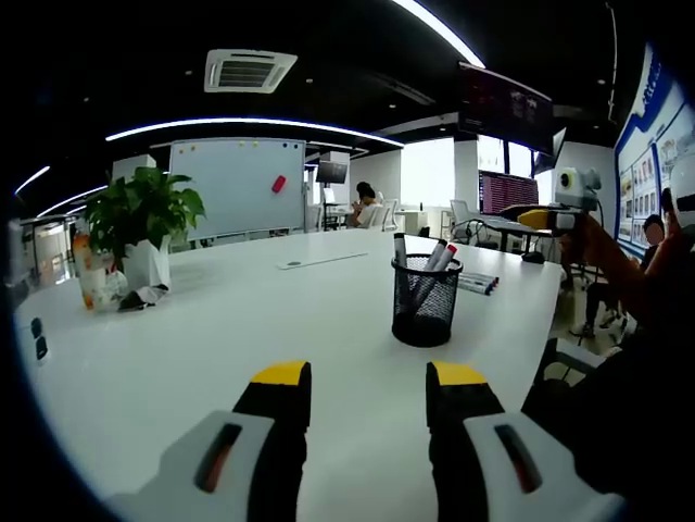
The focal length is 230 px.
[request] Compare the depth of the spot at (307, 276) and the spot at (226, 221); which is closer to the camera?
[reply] spot at (307, 276)
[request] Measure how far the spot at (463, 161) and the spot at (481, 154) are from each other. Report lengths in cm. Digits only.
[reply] 46.8
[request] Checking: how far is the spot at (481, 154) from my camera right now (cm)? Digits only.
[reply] 398.0
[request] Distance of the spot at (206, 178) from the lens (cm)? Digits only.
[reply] 103.4
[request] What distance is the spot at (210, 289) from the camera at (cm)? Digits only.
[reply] 43.0
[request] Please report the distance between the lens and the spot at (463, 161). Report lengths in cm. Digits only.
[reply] 432.3
